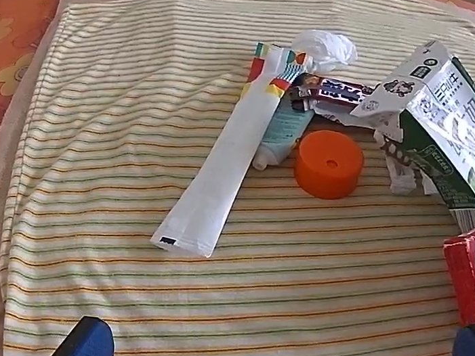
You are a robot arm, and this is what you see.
Operator: With image rows numbered from the top starting at zero, is the row number of the crumpled white wad at (325, 46) larger than that of the orange cap at (330, 166)?
1: yes 2: no
Robot: 2
Operator: If the aim is to nudge the long white wrapper at (223, 178) so it ends up further from the small dark wrapper at (339, 90), should the gripper contact the long white wrapper at (223, 178) on its right or left side from the camera's perspective?
1: right 2: left
Robot: 1
Operator: When passing the long white wrapper at (223, 178) over to the orange cap at (330, 166), does the object travel rightward in the photo?
1: no 2: yes
Robot: 2
Operator: Suppose the gripper picks items starting from the bottom of the frame and working up. Which of the small dark wrapper at (339, 90) or the long white wrapper at (223, 178) does it pick first?
1: the small dark wrapper 2: the long white wrapper
Robot: 2
Operator: To hold on to the crumpled white wad at (325, 46) for as long as possible while panning, which way should the camera go, right or left?
1: left 2: right
Robot: 2
